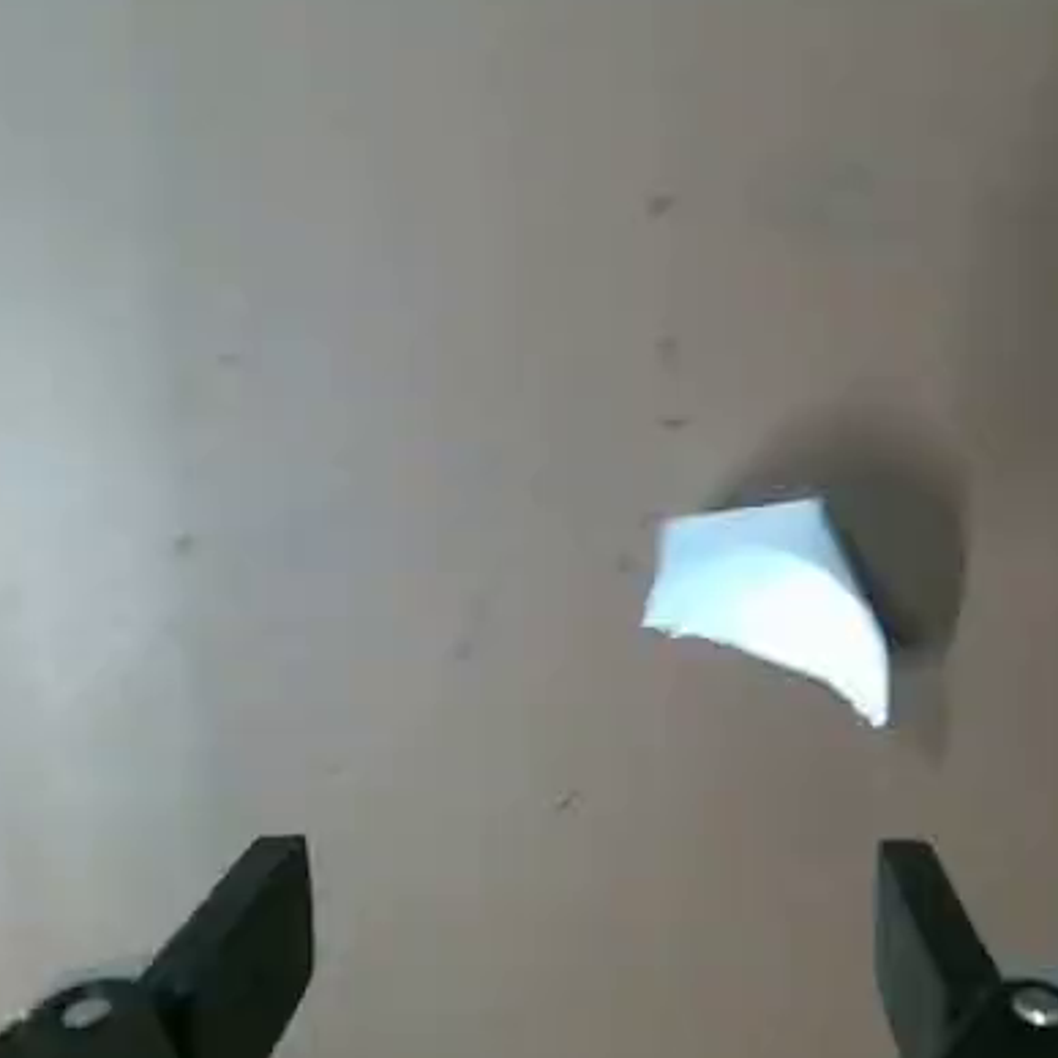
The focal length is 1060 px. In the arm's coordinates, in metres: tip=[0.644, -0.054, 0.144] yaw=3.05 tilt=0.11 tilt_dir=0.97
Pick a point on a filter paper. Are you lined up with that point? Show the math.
Filter paper: pixel (778, 603)
Where the gripper would land: (655, 581)
Offset right in the image ≈ 0.033 m
Offset up in the image ≈ -0.001 m
Image right, in the arm's axes = (cos(yaw), sin(yaw)) = (cos(3.05), sin(3.05)) = (-0.996, 0.091)
Image up, in the arm's axes = (-sin(yaw), cos(yaw)) = (-0.091, -0.996)
Move = offset right × image right + offset up × image up = 0.033 × (-0.996, 0.091) + (-0.001) × (-0.091, -0.996) = (-0.033, 0.004) m
Target = tip + move = (0.644, -0.054) + (-0.033, 0.004) = (0.611, -0.050) m
Distance to move = √((-0.033)² + 0.004²) = 0.033 m
Lined up (within 0.02 m)? 0.033 ≥ 0.02, so no
